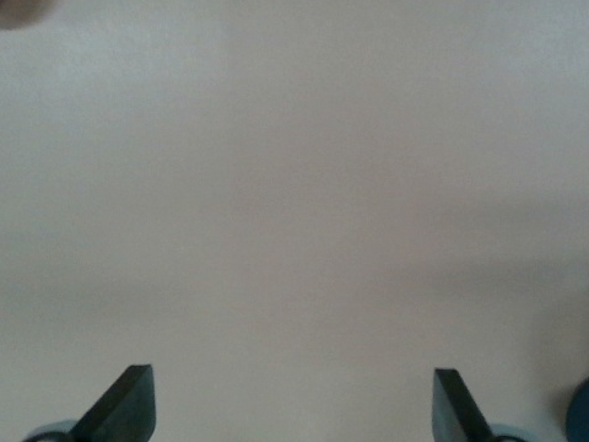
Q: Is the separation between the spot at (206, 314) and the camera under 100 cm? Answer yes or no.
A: Yes.
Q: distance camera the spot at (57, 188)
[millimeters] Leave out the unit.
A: 577
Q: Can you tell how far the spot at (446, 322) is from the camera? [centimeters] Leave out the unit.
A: 58.6
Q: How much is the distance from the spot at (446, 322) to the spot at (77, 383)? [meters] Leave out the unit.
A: 0.480
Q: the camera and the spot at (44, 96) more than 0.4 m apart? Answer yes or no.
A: Yes.
